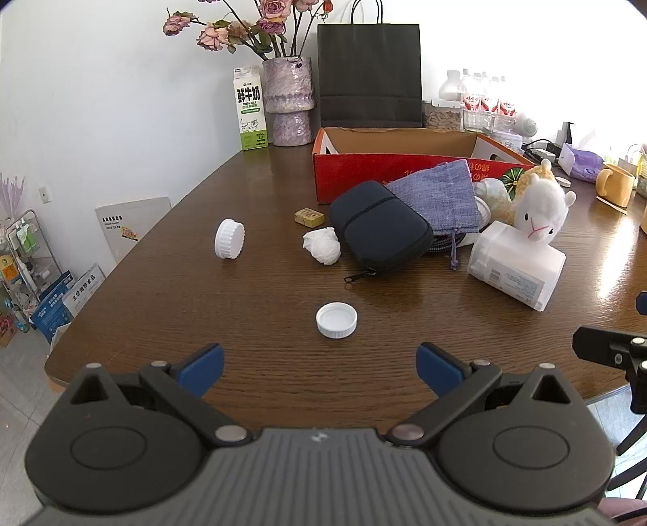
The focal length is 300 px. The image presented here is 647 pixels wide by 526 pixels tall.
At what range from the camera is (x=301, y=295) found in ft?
0.86

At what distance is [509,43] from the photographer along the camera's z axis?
0.56m

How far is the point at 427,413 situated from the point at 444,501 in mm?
29

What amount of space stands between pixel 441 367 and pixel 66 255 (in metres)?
1.78

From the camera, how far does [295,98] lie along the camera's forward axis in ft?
2.17

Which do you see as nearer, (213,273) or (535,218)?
(535,218)

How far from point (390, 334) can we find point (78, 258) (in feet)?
5.37

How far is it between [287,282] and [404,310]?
109 millimetres

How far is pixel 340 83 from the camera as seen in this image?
639 mm

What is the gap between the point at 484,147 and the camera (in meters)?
0.50

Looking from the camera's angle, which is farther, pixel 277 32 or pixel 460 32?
pixel 460 32

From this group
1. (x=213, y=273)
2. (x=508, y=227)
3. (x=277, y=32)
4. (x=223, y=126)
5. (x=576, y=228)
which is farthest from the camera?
(x=223, y=126)

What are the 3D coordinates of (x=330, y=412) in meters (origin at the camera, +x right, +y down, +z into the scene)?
(0.006, 0.088, 0.172)

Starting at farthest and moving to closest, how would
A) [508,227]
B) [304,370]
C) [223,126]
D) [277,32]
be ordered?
[223,126] → [277,32] → [508,227] → [304,370]

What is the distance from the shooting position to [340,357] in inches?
8.14

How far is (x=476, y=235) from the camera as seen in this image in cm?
30.4

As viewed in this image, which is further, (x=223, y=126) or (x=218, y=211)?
(x=223, y=126)

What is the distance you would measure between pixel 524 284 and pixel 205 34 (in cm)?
72.5

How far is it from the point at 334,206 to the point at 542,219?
22.4 cm

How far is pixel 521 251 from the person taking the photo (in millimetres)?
225

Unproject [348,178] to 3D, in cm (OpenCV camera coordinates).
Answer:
(3.6, -11.8, 37.9)

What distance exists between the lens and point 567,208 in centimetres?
21.1

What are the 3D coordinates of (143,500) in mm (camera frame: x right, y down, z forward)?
(-30, 40, 34)
